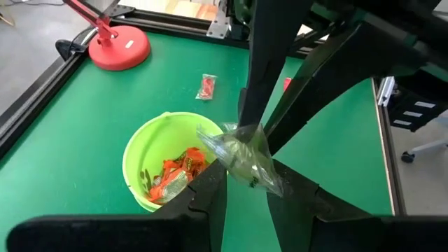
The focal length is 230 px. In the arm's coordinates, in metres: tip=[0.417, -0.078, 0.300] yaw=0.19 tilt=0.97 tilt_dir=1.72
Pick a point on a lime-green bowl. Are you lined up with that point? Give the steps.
Lime-green bowl: at (164, 137)
Spot straight below the gripper: (246, 167)
Offset right in the picture ≈ -0.100 m
Offset up in the picture ≈ 0.156 m
Picture right, in the arm's axes = (cos(yaw), sin(yaw)) = (cos(0.19), sin(0.19)) = (0.982, 0.189)
Picture up, in the arm's axes = (-sin(yaw), cos(yaw)) = (-0.189, 0.982)
Move = offset right × picture right + offset up × picture up = -0.100 × (0.982, 0.189) + 0.156 × (-0.189, 0.982) = (-0.128, 0.134) m
Target = tip + move = (0.417, -0.078) + (-0.128, 0.134) = (0.289, 0.056) m
Distance to move = √((-0.128)² + 0.134²) = 0.185 m
Lined up (within 0.02 m)? 0.185 ≥ 0.02, so no
